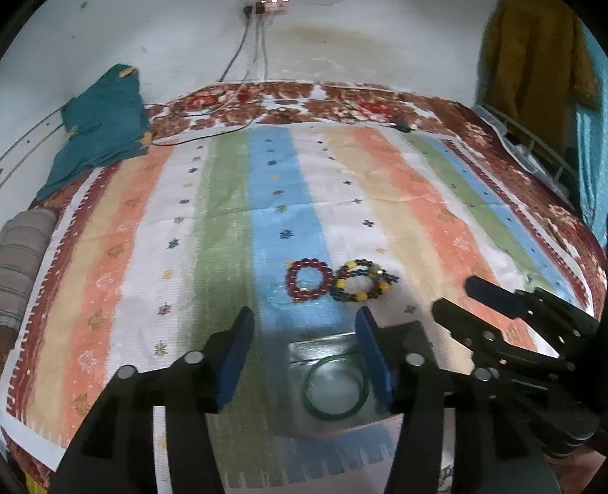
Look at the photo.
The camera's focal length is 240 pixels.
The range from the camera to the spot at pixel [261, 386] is 230 millimeters.
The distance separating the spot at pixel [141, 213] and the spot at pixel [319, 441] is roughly 487 millimeters.
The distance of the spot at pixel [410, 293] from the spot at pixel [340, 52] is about 1013 millimeters.
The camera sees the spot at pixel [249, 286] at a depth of 320 millimeters.
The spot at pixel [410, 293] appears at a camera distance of 323 millimeters.
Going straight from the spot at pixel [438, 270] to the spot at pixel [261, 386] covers 319 millimeters.
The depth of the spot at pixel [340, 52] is 778 millimeters.
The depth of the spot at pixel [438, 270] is 356 millimeters.
